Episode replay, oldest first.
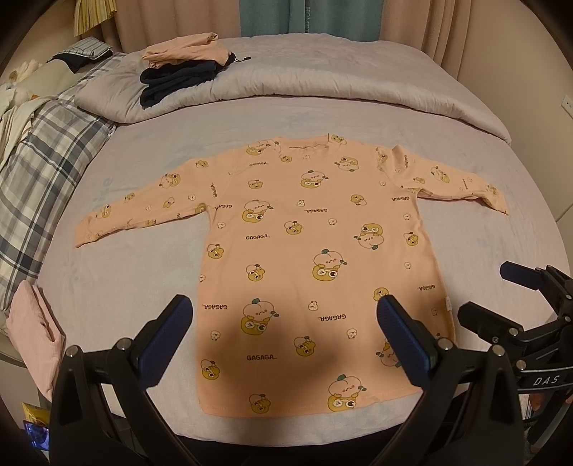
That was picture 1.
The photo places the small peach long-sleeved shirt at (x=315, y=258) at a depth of 278 mm.
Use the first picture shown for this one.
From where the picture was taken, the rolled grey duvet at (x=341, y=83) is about 471 mm away.
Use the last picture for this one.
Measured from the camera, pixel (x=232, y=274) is 268 mm away.
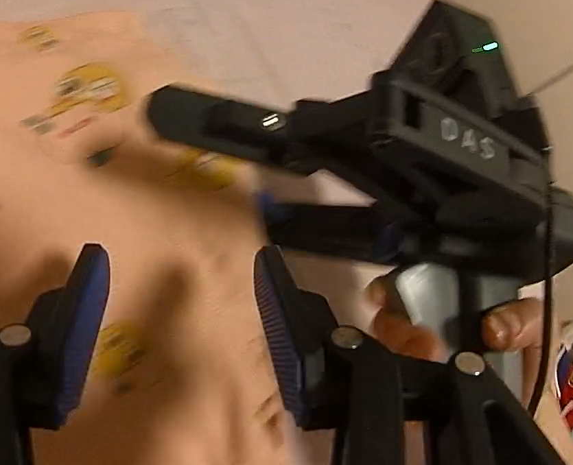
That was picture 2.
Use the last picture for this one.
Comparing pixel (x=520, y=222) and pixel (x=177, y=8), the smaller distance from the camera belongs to pixel (x=520, y=222).
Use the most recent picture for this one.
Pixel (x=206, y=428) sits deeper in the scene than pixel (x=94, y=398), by 24 mm.
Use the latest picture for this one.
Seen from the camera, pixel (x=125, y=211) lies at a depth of 152 mm.
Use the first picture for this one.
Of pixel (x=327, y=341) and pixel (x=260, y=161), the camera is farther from pixel (x=260, y=161).
